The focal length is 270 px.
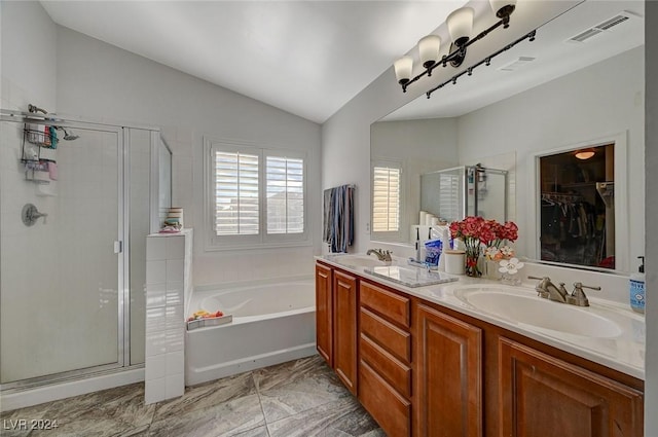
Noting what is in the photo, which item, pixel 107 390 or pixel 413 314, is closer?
pixel 413 314

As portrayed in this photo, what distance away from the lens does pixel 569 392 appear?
28.2 inches

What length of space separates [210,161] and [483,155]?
267 centimetres

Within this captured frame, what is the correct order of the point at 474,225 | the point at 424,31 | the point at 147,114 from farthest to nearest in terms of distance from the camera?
the point at 147,114, the point at 424,31, the point at 474,225

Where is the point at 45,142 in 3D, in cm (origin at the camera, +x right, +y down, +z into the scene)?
(-216, -58, 204)

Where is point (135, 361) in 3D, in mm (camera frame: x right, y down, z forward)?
(-1554, 1146, 2145)

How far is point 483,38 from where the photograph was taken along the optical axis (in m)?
1.50

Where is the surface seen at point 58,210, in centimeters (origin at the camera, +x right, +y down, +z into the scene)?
(-216, -7, 213)

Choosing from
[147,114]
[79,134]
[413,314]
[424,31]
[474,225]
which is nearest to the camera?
[413,314]

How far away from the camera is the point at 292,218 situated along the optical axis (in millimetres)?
3436

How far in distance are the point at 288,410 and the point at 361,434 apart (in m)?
0.49

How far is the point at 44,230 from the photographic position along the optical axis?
2.09 m

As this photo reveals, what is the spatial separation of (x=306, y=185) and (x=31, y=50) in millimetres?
2655

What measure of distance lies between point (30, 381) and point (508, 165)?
3376mm

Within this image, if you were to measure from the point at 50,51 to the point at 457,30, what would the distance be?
333cm

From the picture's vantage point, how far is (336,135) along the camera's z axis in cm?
314

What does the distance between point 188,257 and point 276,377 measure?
4.38ft

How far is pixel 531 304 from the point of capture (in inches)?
44.3

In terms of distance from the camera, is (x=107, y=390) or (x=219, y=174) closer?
(x=107, y=390)

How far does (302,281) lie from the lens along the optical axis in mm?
3354

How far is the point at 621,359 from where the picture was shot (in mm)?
634

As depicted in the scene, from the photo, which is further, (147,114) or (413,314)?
(147,114)

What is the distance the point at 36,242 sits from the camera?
2.05m
